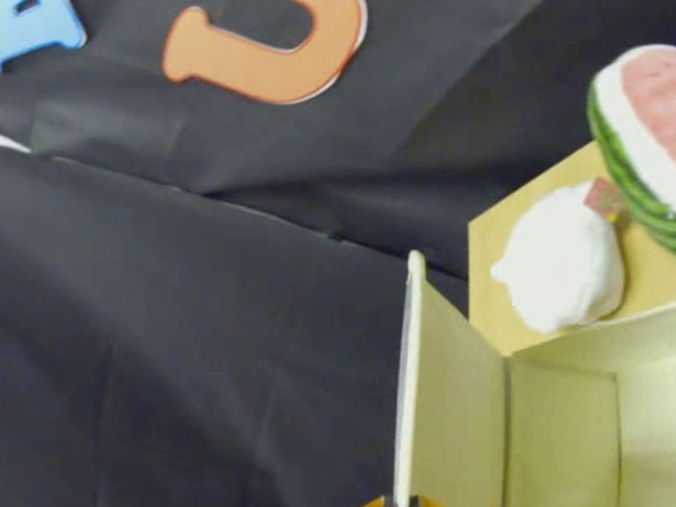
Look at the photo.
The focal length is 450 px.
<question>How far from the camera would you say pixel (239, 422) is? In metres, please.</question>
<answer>It's 0.924 m away.</answer>
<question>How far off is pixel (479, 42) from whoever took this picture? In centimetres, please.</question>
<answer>Approximately 54.0 cm.</answer>
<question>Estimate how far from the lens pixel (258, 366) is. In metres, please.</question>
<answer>That's 0.951 m.</answer>
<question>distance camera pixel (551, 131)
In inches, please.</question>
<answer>Maybe 25.3 in.</answer>
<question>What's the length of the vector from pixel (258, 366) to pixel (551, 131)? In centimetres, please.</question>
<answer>Approximately 79.1 cm.</answer>
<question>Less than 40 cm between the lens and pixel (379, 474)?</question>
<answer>no</answer>
